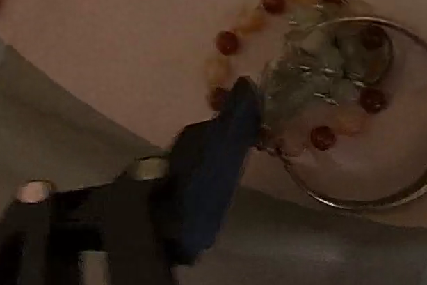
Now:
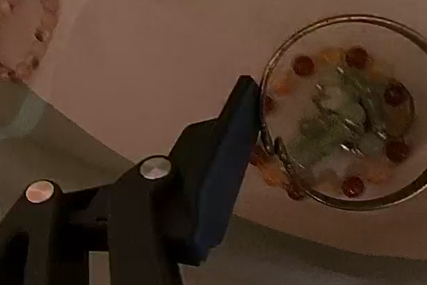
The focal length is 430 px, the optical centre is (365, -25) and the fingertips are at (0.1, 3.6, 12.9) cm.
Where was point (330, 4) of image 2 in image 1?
out of view
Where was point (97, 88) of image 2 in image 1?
[59, 28]
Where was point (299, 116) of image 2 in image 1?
[268, 57]
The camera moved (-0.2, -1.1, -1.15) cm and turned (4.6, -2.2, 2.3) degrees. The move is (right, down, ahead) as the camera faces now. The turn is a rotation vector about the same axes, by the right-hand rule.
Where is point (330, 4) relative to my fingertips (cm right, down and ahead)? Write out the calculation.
Same point in image 1: out of view, so can't triangulate
Depth ≈ 16.1 cm
Right of the camera = (x - centre x) · depth / focal length = (330 - 365) · 16.1 / 430 = -1.3 cm
Down from the camera = (y - centre y) · depth / focal length = (4 - (-25)) · 16.1 / 430 = 1.1 cm
From the fingertips = (right, down, depth) - fingertips = (-1.3, 1.1, 16.1) - (0.1, 3.6, 12.9) = (-1.4, -2.5, 3.2) cm
Between the fingers? no
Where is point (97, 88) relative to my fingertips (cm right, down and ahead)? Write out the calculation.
Same point in image 1: (59, 28)
Lens distortion: too large to triangulate
Depth ≈ 15.1 cm
Right of the camera ≈ -11.3 cm
Down from the camera ≈ 4.8 cm
From the fingertips = (right, down, depth) - fingertips = (-11.3, 4.8, 15.1) - (0.1, 3.6, 12.9) = (-11.4, 1.2, 2.2) cm
Between the fingers? no
